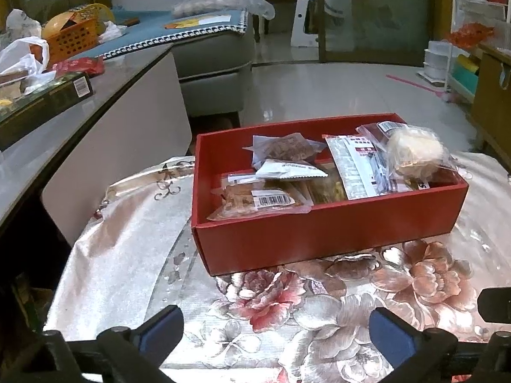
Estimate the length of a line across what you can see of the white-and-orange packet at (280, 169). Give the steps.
Real size ≈ 6.3 cm
Endpoints: (258, 169), (318, 169)
Apparent size = 318 - 258 = 60 px
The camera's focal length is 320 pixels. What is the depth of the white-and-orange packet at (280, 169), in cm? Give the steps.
Distance = focal length · real size / apparent size = 320 · 6.3 / 60 = 33.6 cm
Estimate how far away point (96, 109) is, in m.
0.384
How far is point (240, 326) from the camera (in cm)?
27.9
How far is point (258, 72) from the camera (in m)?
1.627
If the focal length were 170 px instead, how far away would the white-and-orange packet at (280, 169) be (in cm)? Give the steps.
Distance = focal length · real size / apparent size = 170 · 6.3 / 60 = 17.9 cm
